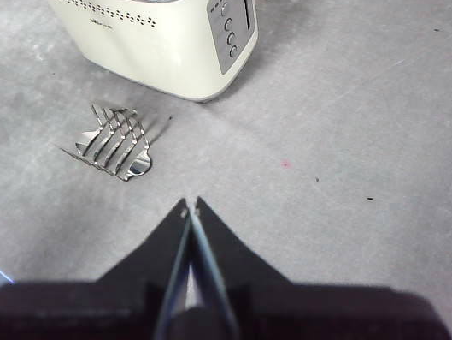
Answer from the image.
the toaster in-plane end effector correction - 1.3 inches to the left, then 2.1 inches up
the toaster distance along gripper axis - 10.6 inches
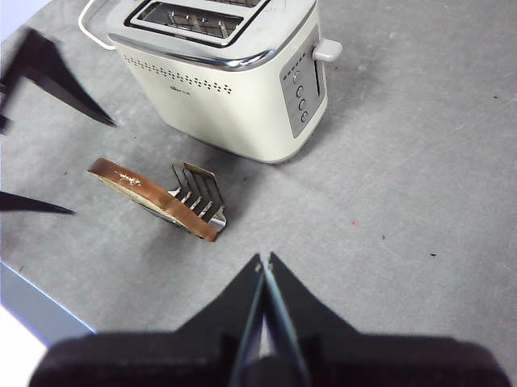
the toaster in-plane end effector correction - 1.4 inches to the left, then 2.1 inches up
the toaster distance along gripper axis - 10.7 inches
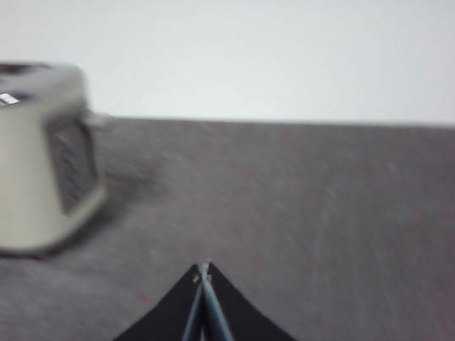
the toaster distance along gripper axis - 9.1 inches
